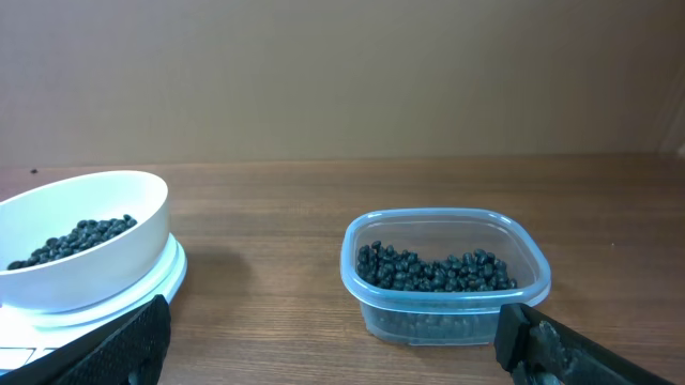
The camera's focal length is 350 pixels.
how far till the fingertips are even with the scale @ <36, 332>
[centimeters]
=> 14.2 cm
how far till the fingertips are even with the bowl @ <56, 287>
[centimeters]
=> 13.2 cm
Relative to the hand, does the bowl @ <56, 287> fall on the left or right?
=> left
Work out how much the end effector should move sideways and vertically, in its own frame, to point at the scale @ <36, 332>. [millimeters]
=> left 256 mm, down 158 mm
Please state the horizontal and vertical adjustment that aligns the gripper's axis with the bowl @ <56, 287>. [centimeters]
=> left 21.4 cm, down 10.2 cm
